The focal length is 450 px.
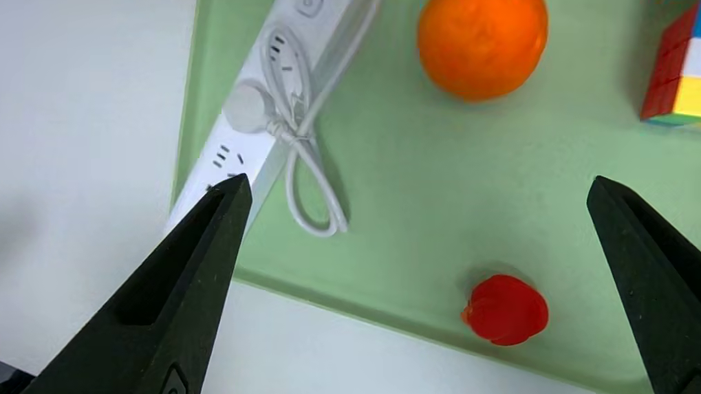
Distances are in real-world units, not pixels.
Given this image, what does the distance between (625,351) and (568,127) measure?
0.492 ft

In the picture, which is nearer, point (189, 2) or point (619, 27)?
point (619, 27)

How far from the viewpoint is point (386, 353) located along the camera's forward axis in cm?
32.5

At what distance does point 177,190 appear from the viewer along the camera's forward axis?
378 millimetres

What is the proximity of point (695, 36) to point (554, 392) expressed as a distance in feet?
0.748

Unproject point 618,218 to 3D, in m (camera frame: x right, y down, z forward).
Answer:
(0.066, 0.005, 0.106)

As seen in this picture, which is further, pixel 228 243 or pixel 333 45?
pixel 333 45

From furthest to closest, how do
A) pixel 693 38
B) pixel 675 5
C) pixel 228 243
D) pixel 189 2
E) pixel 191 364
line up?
pixel 189 2
pixel 675 5
pixel 693 38
pixel 228 243
pixel 191 364

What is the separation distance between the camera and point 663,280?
8.6 cm

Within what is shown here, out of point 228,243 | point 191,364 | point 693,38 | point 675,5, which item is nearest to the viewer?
point 191,364

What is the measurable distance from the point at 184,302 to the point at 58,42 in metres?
0.433

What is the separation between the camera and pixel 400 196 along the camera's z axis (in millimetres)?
320

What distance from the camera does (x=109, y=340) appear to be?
7.6 cm

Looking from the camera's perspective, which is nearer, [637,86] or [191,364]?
[191,364]

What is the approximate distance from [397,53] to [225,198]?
23.6cm

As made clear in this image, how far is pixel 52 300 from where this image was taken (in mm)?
428

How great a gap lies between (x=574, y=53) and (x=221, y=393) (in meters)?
0.368

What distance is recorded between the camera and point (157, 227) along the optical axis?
0.389 meters

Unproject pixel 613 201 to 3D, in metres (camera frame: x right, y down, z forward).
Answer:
(0.066, 0.001, 0.109)

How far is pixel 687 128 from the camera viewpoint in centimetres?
25.5

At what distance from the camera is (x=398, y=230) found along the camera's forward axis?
0.320 m

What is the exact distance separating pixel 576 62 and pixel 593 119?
0.038 metres

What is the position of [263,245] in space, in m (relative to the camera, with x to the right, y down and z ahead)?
(-0.068, 0.038, 0.356)
